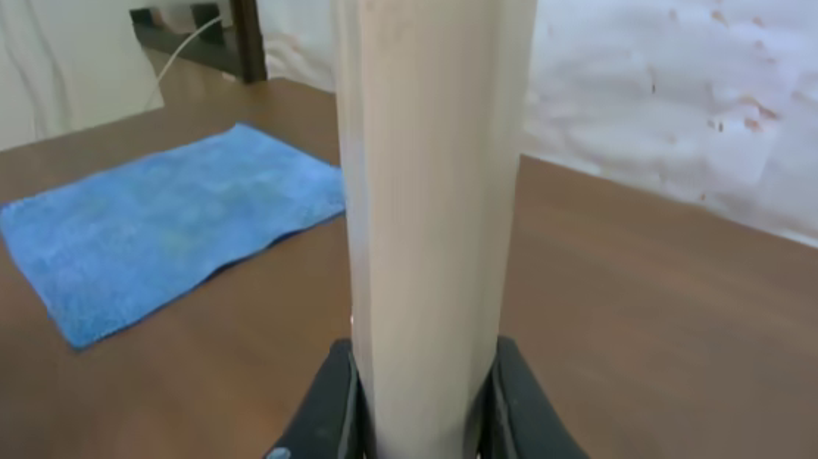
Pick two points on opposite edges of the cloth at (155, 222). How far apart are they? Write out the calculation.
Actual span: about 30.3 cm
Opposite edges: (32, 282), (300, 152)
Apparent span = sqrt((300 - 32)^2 + (282 - 152)^2) = 298 px
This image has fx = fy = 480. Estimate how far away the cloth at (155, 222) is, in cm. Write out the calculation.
Depth = focal length * actual span / apparent span = 480 * 30.3 / 298 = 48.8 cm
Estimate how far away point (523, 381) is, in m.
0.082
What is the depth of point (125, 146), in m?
0.672
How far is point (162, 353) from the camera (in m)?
0.347
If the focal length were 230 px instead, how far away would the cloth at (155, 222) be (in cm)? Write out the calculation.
Depth = focal length * actual span / apparent span = 230 * 30.3 / 298 = 23.4 cm
